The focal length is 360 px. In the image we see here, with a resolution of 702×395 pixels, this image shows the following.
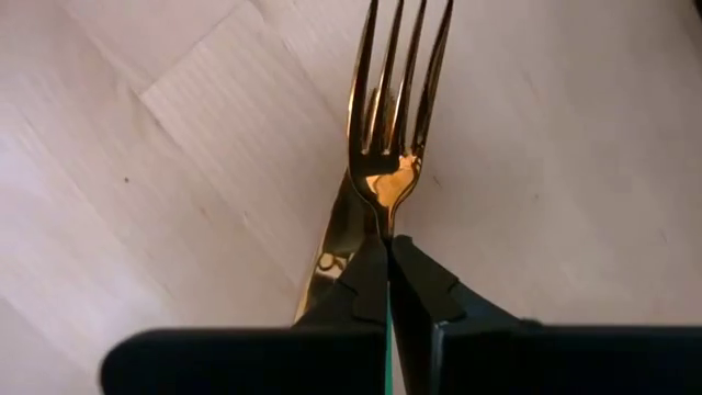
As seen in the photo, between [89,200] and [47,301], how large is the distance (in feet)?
0.148

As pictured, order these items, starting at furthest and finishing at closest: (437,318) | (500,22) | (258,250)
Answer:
(258,250) > (500,22) > (437,318)

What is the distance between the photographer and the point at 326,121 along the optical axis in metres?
0.112

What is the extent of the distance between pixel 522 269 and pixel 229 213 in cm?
10.1

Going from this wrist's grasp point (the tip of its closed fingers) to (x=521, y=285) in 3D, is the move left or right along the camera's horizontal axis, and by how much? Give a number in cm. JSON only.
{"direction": "right", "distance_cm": 4.8}

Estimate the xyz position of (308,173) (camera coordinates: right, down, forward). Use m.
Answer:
(-0.014, -0.008, 0.116)

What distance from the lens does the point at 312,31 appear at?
0.348 ft

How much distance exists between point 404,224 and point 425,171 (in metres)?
0.019

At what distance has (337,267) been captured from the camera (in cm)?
11.9

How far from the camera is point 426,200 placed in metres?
0.116

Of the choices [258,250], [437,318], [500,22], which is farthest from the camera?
[258,250]

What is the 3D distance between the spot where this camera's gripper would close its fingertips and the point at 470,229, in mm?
31

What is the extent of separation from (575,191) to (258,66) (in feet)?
0.352

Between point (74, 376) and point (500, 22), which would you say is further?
point (74, 376)

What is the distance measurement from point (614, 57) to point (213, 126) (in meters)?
0.123

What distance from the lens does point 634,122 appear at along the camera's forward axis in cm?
10.8

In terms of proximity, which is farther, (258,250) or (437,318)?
(258,250)

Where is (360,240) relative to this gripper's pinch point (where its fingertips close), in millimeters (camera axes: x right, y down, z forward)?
(-7, -5, 5)

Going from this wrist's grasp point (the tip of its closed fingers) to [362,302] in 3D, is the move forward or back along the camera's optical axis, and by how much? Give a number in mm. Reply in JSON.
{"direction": "back", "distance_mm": 43}

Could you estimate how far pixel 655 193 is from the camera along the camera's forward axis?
11.2cm

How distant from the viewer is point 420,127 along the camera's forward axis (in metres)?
0.110

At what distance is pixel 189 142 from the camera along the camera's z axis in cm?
11.5

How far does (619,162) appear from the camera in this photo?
111mm

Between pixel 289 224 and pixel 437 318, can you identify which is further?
pixel 289 224

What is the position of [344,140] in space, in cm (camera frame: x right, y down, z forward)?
(-0.2, -1.8, 11.3)

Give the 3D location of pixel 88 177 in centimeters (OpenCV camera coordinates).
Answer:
(-8.9, -0.7, 12.0)
